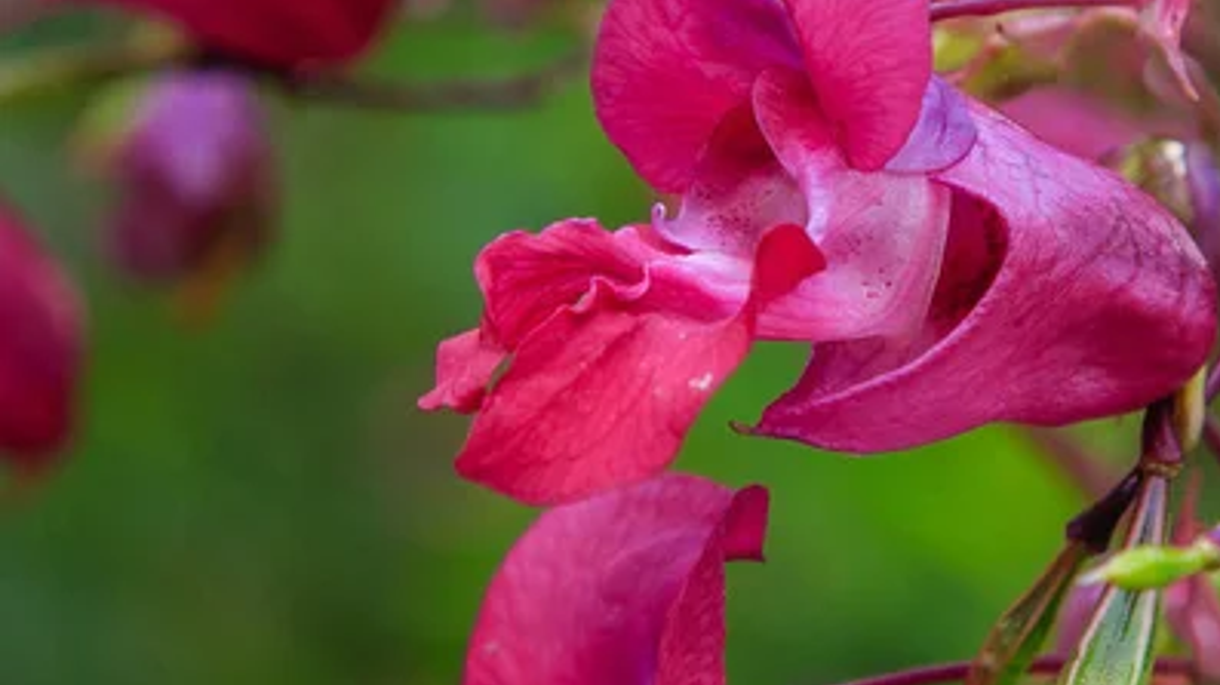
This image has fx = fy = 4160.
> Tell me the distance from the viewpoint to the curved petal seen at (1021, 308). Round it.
~19 centimetres
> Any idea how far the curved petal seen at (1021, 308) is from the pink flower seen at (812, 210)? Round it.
~1 centimetre
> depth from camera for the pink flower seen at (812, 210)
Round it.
~19 centimetres
